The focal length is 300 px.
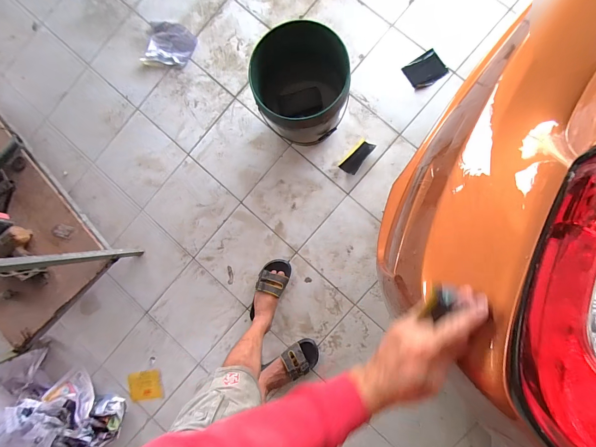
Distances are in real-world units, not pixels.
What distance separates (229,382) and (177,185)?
2.762 ft

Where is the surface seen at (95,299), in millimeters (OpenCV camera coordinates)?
(-833, 315, 1218)

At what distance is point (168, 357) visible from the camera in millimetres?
1228

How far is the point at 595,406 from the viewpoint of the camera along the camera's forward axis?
0.247 m

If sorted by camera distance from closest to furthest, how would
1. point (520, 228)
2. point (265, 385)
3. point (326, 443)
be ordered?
point (326, 443), point (520, 228), point (265, 385)

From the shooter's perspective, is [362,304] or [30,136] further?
[30,136]

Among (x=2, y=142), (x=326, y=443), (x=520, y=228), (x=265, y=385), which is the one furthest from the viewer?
(x=2, y=142)

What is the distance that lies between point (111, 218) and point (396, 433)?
142.7 cm

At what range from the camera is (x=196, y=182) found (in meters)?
1.214

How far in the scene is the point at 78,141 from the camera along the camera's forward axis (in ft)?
4.236

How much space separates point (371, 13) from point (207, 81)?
2.294ft

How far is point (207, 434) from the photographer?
0.305m

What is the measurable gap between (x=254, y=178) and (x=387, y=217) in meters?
0.623

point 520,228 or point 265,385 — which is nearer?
point 520,228

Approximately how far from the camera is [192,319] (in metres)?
1.225

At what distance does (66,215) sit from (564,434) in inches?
57.25

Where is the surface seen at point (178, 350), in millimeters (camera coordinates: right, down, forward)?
(-495, 523, 1221)

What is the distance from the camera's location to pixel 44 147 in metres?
1.282

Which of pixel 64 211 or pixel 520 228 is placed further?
pixel 64 211

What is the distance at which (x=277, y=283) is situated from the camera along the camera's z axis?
1125 mm

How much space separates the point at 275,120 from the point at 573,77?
2.256ft

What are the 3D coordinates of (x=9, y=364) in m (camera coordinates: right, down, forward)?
(-1.253, 0.610, 1.283)

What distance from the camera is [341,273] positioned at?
3.758 ft
